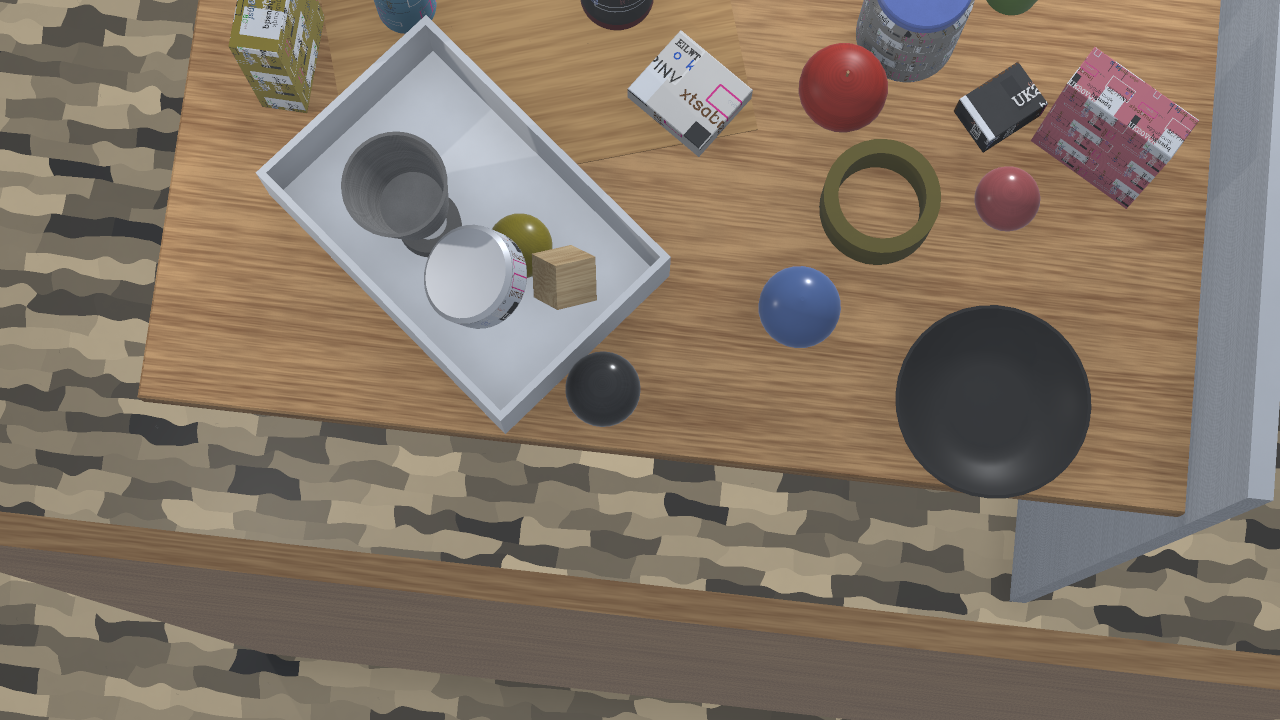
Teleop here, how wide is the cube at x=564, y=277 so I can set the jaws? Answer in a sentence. I'd estimate 0.05 m.
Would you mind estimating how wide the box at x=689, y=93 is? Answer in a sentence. I'd estimate 0.09 m.
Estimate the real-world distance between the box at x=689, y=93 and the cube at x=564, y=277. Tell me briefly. roughly 0.21 m
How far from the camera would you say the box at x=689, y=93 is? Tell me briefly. Around 1.99 m.
